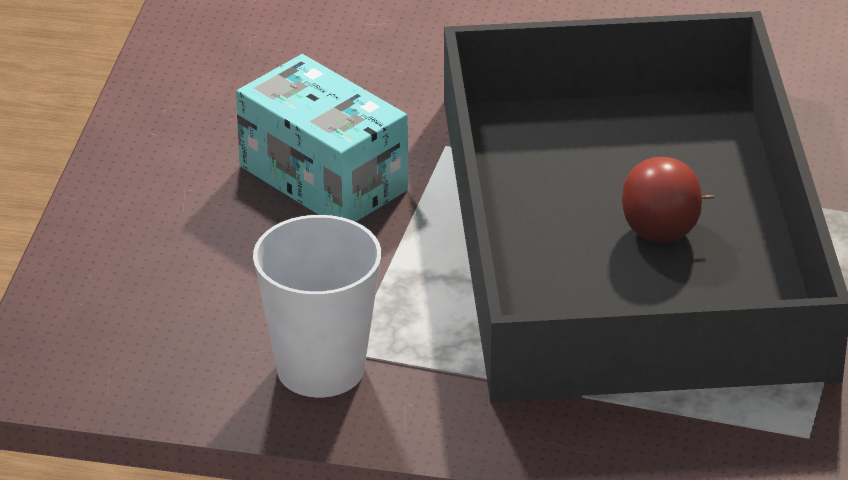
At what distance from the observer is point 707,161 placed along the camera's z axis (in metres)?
2.420

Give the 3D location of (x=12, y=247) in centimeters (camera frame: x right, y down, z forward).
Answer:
(-49.4, 0.9, 361.3)

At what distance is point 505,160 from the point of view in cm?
242.1

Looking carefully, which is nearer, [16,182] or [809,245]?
[809,245]

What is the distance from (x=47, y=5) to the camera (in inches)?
158.54

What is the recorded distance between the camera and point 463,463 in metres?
2.141

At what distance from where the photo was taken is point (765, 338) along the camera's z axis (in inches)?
85.70

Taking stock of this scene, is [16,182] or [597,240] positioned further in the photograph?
[16,182]

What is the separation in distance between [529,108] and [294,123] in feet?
0.769

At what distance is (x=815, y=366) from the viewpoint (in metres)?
2.197

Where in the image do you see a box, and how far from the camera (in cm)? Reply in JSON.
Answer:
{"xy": [322, 139], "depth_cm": 232.2}

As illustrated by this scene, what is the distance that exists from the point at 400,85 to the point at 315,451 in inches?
18.06

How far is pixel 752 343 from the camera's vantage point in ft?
7.148

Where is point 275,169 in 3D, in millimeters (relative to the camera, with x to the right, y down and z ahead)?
(-118, -56, 2385)

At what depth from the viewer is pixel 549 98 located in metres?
2.488

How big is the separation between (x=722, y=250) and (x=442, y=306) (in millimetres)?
227

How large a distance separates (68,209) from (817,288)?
1.944 feet

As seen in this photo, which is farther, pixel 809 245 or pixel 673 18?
pixel 673 18
